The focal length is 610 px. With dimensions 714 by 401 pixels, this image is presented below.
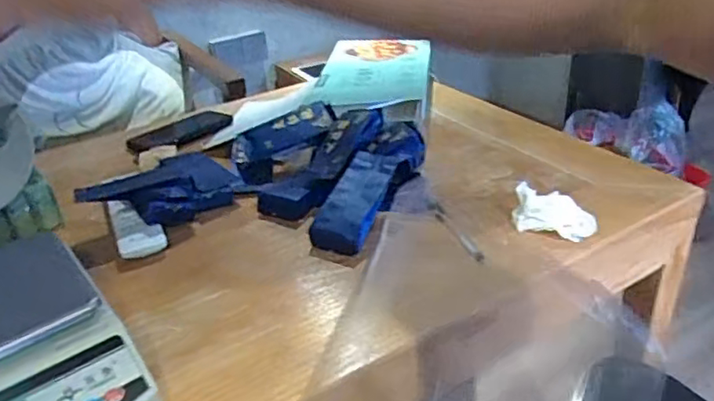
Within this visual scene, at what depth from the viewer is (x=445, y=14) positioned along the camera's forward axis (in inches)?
12.03

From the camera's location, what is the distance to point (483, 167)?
835 millimetres

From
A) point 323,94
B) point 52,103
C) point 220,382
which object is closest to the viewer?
point 220,382

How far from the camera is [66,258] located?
556mm

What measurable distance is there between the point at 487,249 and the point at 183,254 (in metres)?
0.335

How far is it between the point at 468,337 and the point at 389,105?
44.0 centimetres

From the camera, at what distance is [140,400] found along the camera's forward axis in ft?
1.507

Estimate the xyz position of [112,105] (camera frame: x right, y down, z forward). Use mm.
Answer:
(-605, -236, 1501)

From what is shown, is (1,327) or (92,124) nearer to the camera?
(1,327)

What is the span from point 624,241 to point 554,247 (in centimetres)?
9.1

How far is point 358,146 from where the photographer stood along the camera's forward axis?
0.769 meters

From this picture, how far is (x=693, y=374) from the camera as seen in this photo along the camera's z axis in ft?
4.812

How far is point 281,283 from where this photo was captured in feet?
2.058

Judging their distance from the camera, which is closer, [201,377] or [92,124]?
[201,377]

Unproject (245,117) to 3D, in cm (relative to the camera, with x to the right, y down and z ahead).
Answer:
(-19.7, -14.8, 107.9)

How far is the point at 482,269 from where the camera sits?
638 millimetres

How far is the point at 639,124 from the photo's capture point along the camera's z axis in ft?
7.009

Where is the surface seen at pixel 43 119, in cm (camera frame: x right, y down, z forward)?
(-73.0, -18.9, 141.3)

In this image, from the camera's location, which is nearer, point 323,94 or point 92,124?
point 323,94

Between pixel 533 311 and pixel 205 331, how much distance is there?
33.9 centimetres

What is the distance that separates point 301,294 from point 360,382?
0.397 feet

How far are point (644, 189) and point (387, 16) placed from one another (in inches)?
22.81

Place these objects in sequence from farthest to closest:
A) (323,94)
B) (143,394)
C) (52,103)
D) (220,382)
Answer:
(52,103) → (323,94) → (220,382) → (143,394)
